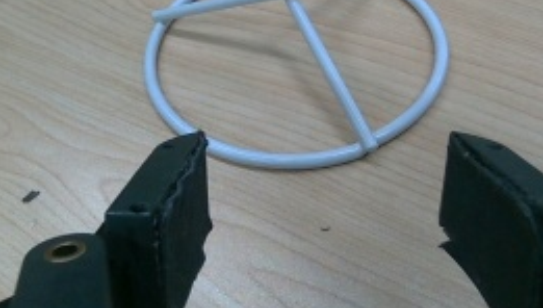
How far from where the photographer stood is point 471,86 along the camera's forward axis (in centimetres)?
18.6

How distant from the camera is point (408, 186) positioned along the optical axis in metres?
0.161

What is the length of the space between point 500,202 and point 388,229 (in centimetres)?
7.7

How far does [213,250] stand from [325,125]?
2.57 inches

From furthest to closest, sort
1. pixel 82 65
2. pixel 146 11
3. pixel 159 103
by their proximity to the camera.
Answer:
1. pixel 146 11
2. pixel 82 65
3. pixel 159 103

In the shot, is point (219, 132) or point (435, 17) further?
point (435, 17)

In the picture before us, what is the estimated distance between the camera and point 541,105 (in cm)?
17.7

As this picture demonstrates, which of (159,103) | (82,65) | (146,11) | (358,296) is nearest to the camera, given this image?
(358,296)

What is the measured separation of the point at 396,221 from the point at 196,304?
0.071 m

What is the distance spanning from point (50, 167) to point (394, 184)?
0.429 ft

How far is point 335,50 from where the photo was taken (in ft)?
0.669

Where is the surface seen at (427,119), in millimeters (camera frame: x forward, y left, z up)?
(177, -62, 14)

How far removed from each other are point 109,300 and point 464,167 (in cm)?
6.9

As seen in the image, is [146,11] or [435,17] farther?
[146,11]

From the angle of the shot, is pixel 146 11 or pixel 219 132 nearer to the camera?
pixel 219 132

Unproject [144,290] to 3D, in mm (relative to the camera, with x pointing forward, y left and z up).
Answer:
(71, 20, -21)

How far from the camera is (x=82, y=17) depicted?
0.233 metres

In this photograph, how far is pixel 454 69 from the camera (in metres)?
0.192

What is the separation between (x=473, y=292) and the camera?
13.8cm

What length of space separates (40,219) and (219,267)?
6.9cm

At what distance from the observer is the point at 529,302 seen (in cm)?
7.1

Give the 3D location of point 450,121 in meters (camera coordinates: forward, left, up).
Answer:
(0.176, -0.071, 0.013)

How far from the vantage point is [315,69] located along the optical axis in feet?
0.652
